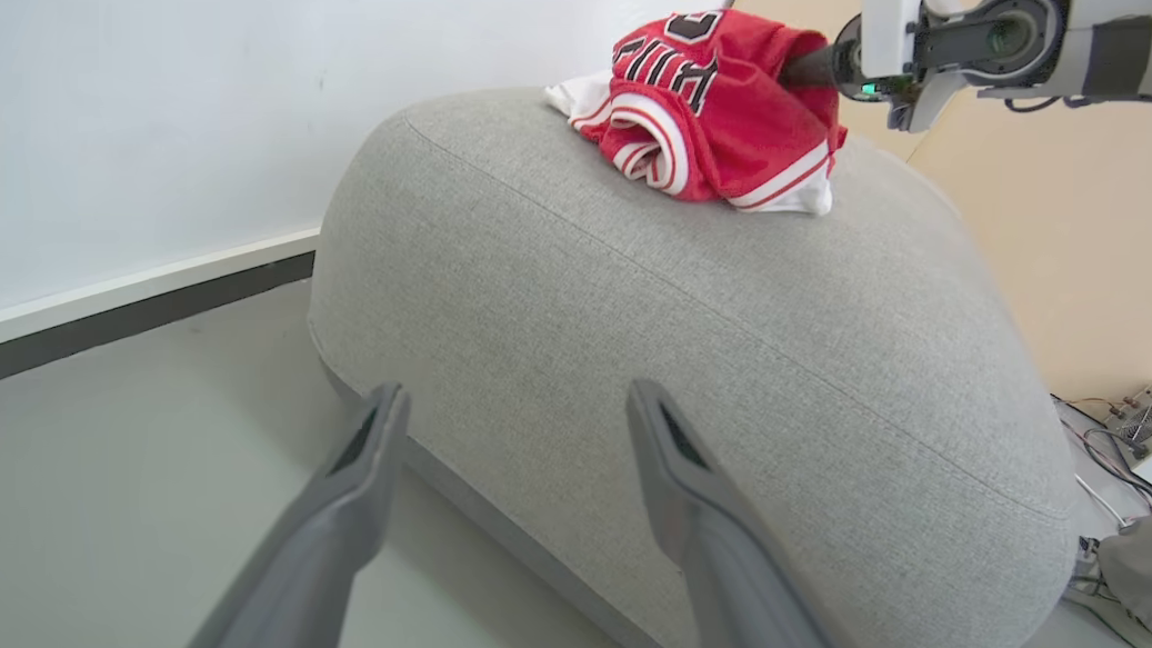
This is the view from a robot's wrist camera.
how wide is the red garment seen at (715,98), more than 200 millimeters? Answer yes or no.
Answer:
no
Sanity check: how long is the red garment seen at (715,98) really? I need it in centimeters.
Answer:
20
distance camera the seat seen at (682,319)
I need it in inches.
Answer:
13
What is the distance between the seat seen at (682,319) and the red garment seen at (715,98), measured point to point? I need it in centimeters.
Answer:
15
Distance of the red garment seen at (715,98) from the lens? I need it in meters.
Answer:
0.34
